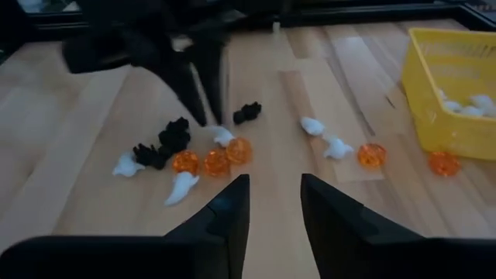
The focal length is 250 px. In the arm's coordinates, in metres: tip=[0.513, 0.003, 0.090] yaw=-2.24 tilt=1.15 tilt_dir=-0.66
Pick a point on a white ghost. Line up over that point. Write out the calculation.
White ghost: pixel (126, 167)
Spot straight below the gripper: (268, 260)
Offset right in the image ≈ -0.121 m
Offset up in the image ≈ 0.074 m
Image right, in the arm's axes = (cos(yaw), sin(yaw)) = (cos(-2.24), sin(-2.24)) = (-0.620, -0.784)
Image up, in the arm's axes = (-sin(yaw), cos(yaw)) = (0.784, -0.620)
Move = offset right × image right + offset up × image up = -0.121 × (-0.620, -0.784) + 0.074 × (0.784, -0.620) = (0.133, 0.049) m
New position = tip + move = (0.513, 0.003) + (0.133, 0.049) = (0.646, 0.052) m
Distance to move = √(0.133² + 0.049²) = 0.142 m
Lined up to begin with (within 0.02 m)? 0.142 ≥ 0.02, so no
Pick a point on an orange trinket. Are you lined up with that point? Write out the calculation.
Orange trinket: pixel (443, 162)
Spot straight below the gripper: (268, 260)
Offset right in the image ≈ 0.156 m
Offset up in the image ≈ 0.077 m
Image right, in the arm's axes = (cos(yaw), sin(yaw)) = (cos(-2.24), sin(-2.24)) = (-0.620, -0.784)
Image up, in the arm's axes = (-sin(yaw), cos(yaw)) = (0.784, -0.620)
Move = offset right × image right + offset up × image up = 0.156 × (-0.620, -0.784) + 0.077 × (0.784, -0.620) = (-0.036, -0.170) m
New position = tip + move = (0.513, 0.003) + (-0.036, -0.170) = (0.477, -0.167) m
Distance to move = √((-0.036)² + (-0.170)²) = 0.174 m
Lined up (within 0.02 m)? 0.174 ≥ 0.02, so no
